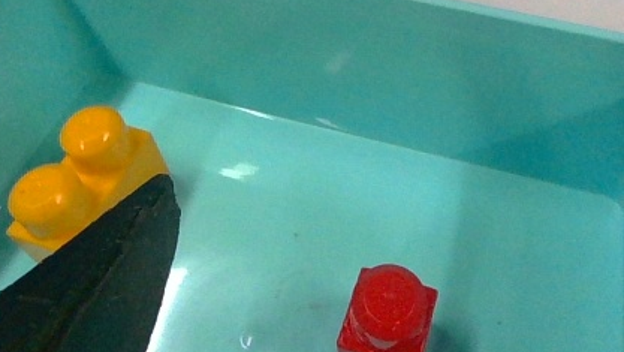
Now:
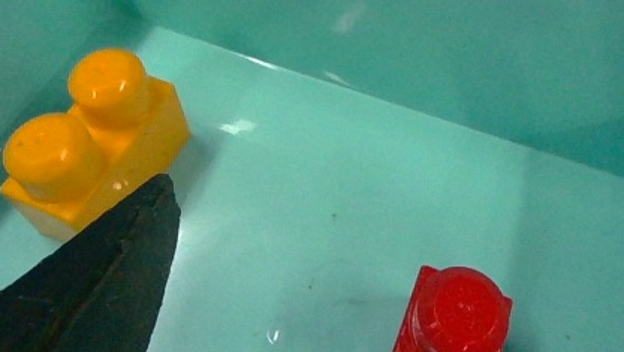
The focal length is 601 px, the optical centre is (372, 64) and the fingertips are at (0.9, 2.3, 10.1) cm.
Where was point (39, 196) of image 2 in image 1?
[40, 235]
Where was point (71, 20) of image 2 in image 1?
[61, 84]
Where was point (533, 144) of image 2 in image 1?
[469, 159]
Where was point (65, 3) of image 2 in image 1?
[55, 70]
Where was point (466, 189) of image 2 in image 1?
[410, 202]
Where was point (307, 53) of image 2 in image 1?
[272, 96]
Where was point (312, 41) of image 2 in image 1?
[272, 86]
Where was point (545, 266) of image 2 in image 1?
[479, 263]
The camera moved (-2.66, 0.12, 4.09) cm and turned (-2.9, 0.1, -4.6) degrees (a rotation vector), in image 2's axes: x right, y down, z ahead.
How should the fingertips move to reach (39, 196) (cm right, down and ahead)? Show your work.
Match in image 1: (40, 235)
Lens distortion: small
Corrected for the turn = (40, 235) rotated by (2.9, -0.1, 4.6) degrees = (31, 176)
Shift in y = 176 - 196 = -20 px
Pixels from centre = 176 - 64 = 112 px
Depth = (focal length * move down - pixels from centre * move ahead) / shift = (601 * 0.12 - 112 * 4.09) / (-20) = (72.12 - 458.08) / (-20) = -385.96 / (-20) = 19.3 cm
Right of the camera = (x - centre x) * depth / focal length = (39 - 372) * 19.3 / 601 = -10.7 cm
Down from the camera = (y - centre y) * depth / focal length = (196 - 64) * 19.3 / 601 = 4.2 cm
From the fingertips = (right, down, depth) - fingertips = (-10.7, 4.2, 19.3) - (0.9, 2.3, 10.1) = (-11.6, 1.9, 9.2) cm
Would closing now pinch that exact spot? no
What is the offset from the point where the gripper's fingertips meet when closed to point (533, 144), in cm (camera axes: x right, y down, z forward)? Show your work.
Match in image 1: (469, 159)
Lens distortion: small
Corrected for the turn = (469, 159) rotated by (2.9, -0.1, 4.6) degrees = (461, 135)
Shift in x = 461 - 533 = -72 px
Pixels from centre = 461 - 372 = 89 px
Depth = (focal length * move right - pixels from centre * move ahead) / shift = (601 * (-2.66) - 89 * 4.09) / (-72) = (-1598.66 - 364.01) / (-72) = -1962.67 / (-72) = 27.3 cm
Right of the camera = (x - centre x) * depth / focal length = (533 - 372) * 27.3 / 601 = 7.3 cm
Down from the camera = (y - centre y) * depth / focal length = (144 - 64) * 27.3 / 601 = 3.6 cm
From the fingertips = (right, down, depth) - fingertips = (7.3, 3.6, 27.3) - (0.9, 2.3, 10.1) = (6.4, 1.3, 17.2) cm
Would closing now pinch that exact spot? no
